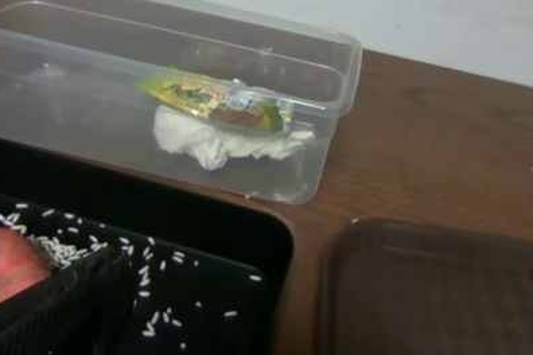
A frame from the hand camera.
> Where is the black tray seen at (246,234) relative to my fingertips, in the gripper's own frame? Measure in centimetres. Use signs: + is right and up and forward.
(-5, -11, 14)
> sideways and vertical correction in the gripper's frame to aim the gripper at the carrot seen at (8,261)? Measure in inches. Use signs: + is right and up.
(-6, -4)
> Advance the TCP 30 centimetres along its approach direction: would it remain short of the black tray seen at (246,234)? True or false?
False
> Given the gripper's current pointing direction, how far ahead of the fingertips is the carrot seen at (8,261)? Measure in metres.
0.09
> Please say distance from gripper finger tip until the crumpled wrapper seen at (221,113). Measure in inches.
8
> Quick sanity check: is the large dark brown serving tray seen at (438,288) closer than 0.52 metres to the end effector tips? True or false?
True
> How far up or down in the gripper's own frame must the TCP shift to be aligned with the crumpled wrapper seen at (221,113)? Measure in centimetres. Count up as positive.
-5
